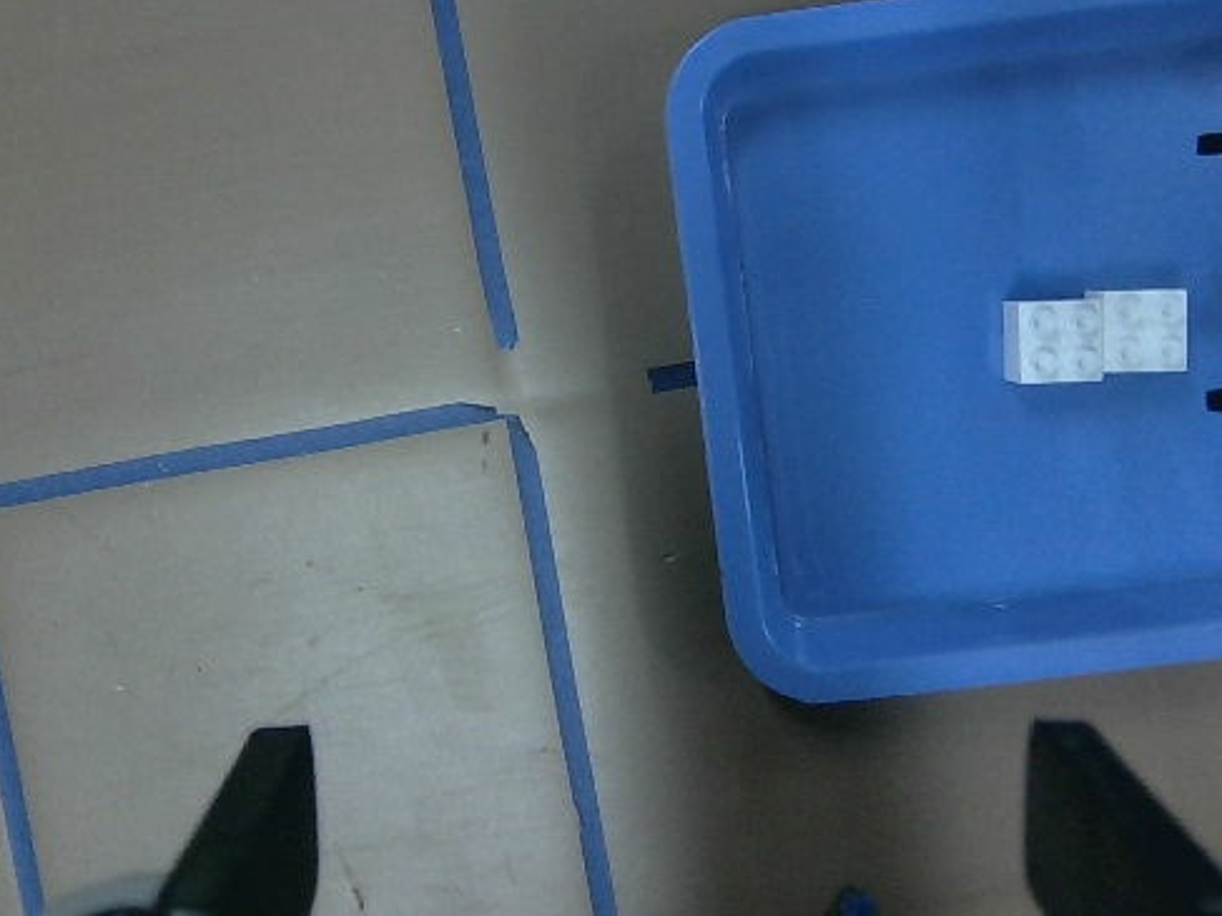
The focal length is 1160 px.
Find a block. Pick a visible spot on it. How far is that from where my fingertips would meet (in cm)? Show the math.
Where the fingertips would meet: pixel (676, 735), depth ≈ 16.0 cm
Block: pixel (1050, 337), depth ≈ 45.2 cm
Forward = object depth - fingertip depth = 45.2 - 16.0 = 29.2 cm
Right of the fingertips ≈ 16.8 cm
Down from the fingertips ≈ -5.0 cm
Distance = √(forward² + right² + down²) = √(29.2² + 16.8² + (-5.0)²) = 34.1 cm
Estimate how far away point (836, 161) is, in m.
0.472
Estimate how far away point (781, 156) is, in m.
0.472
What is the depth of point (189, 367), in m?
0.484
